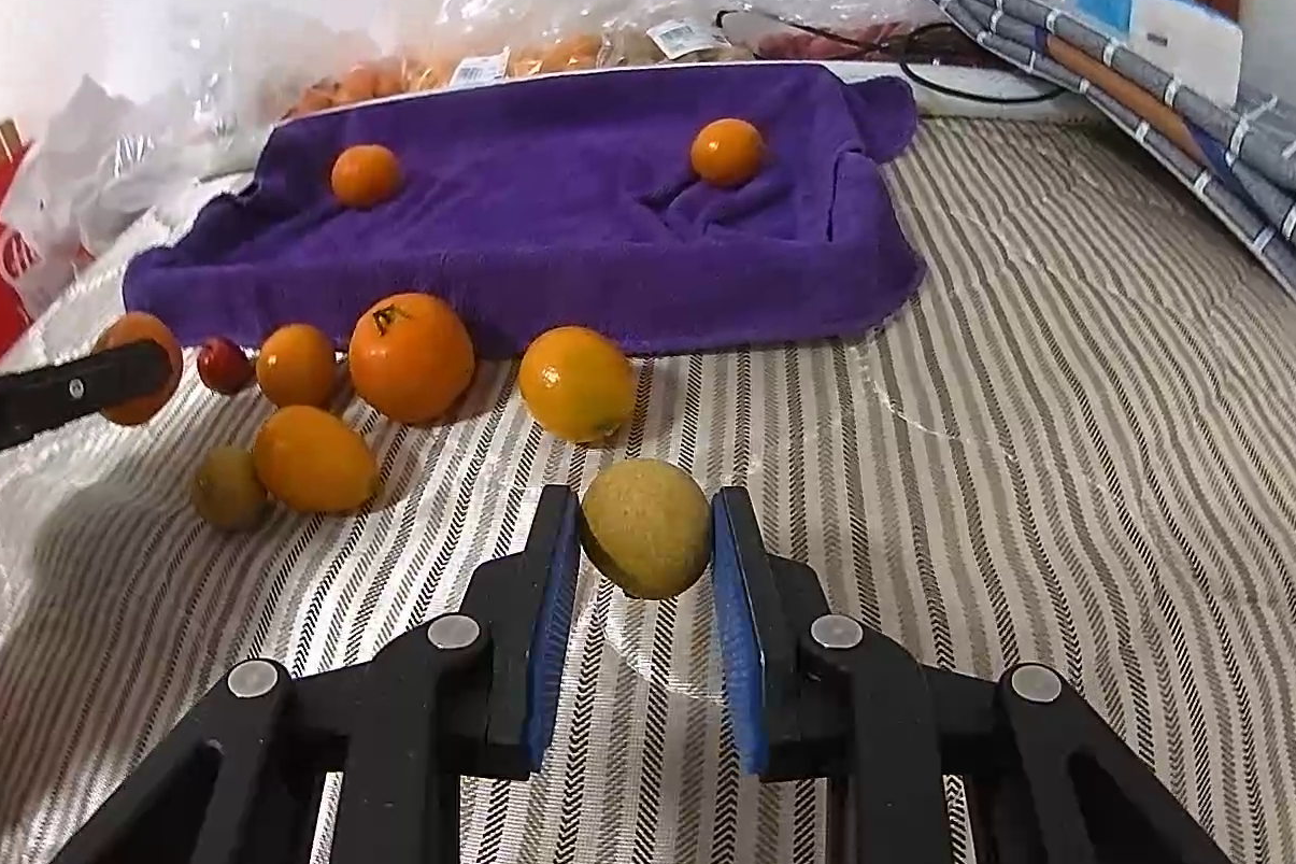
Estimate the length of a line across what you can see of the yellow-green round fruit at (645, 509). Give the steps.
True size ≈ 2.5 cm
Opposite edges: (645, 459), (645, 598)
Size in pixels = 598 - 459 = 139 px
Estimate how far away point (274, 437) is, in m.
0.18
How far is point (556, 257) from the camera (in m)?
0.21
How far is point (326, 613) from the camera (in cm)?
15.3
